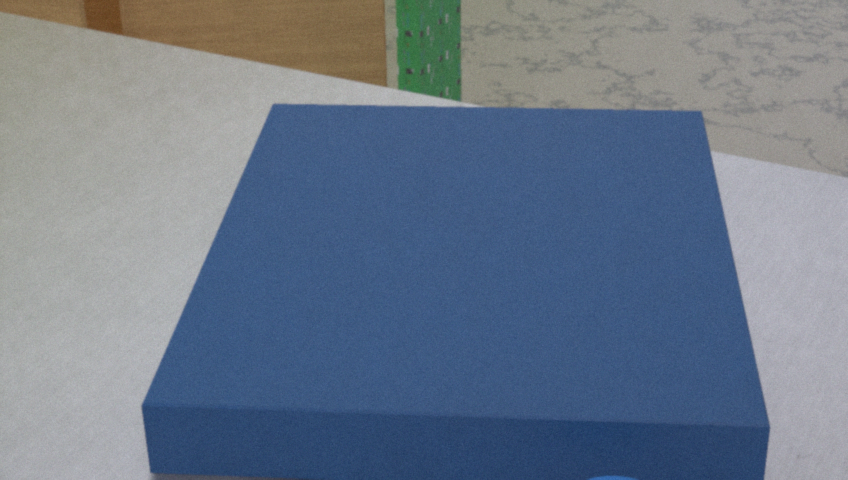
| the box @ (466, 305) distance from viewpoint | 52 cm |
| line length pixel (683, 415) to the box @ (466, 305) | 10 cm |
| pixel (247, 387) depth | 48 cm |
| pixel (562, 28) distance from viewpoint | 324 cm |
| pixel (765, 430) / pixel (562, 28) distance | 285 cm |
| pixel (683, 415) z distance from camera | 46 cm |
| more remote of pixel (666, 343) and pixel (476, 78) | Pixel (476, 78) |
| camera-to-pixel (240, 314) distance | 52 cm |
